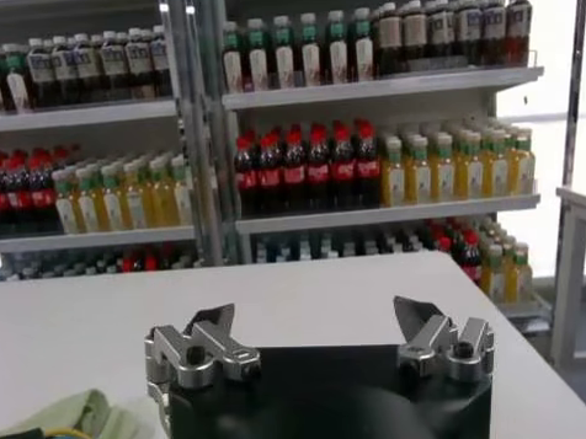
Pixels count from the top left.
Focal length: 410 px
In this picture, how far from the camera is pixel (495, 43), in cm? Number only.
109.3
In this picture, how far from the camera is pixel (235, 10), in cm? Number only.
132.7
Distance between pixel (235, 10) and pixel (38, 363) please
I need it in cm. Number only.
120.3
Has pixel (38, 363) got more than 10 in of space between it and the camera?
Yep.
